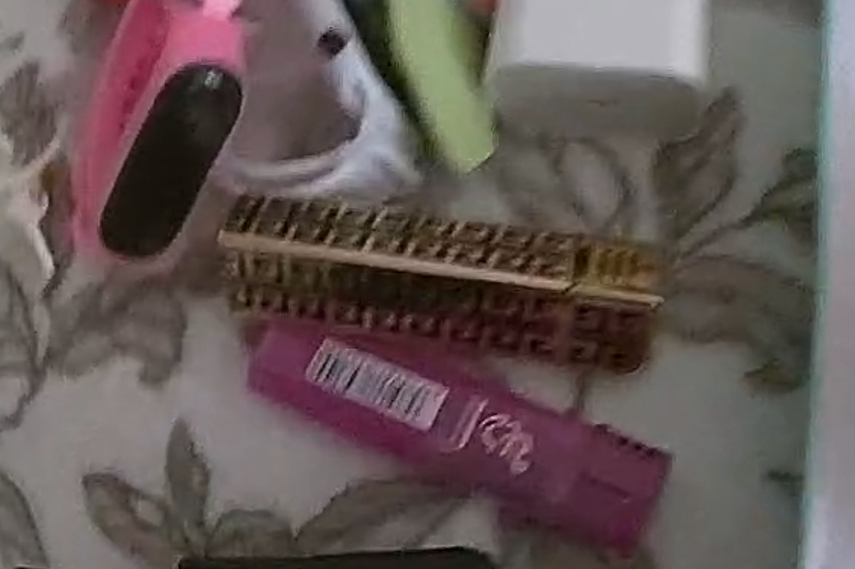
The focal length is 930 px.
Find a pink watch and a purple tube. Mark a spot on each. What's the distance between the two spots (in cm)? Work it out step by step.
Pink watch: pixel (163, 116), depth ≈ 16.3 cm
Purple tube: pixel (458, 432), depth ≈ 16.3 cm
Gap in the image plane ≈ 7.9 cm
Depth gap = 16.3 - 16.3 = 0.0 cm
Total distance = √(gap in the image plane² + depth gap²) = √(7.9² + 0.0²) = 7.9 cm
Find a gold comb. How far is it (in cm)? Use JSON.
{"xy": [443, 281], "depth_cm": 16.1}
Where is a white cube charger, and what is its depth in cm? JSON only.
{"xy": [601, 27], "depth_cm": 16.6}
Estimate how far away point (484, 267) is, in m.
0.160
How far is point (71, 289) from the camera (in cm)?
19.8
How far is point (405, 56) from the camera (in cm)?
16.6
